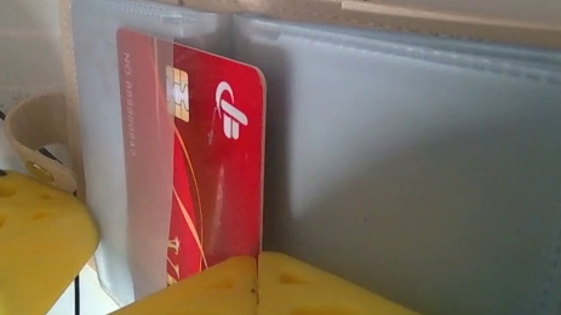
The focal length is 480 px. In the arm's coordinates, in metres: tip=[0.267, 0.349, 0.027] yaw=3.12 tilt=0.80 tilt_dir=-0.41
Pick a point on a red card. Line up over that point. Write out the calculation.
Red card: at (212, 160)
Going straight down, the gripper lands at: (303, 253)
Gap right in the picture ≈ -0.011 m
Gap up in the picture ≈ 0.023 m
Picture right, in the arm's axes = (cos(yaw), sin(yaw)) = (cos(3.12), sin(3.12)) = (-1.000, 0.022)
Picture up, in the arm's axes = (-sin(yaw), cos(yaw)) = (-0.022, -1.000)
Move = gap right * picture right + gap up * picture up = -0.011 * (-1.000, 0.022) + 0.023 * (-0.022, -1.000) = (0.010, -0.023) m
Target = tip + move = (0.267, 0.349) + (0.010, -0.023) = (0.277, 0.326) m
Length of the move = sqrt(0.010^2 + (-0.023)^2) = 0.025 m
Lined up before moving (within 0.02 m)? 0.025 >= 0.02, so no
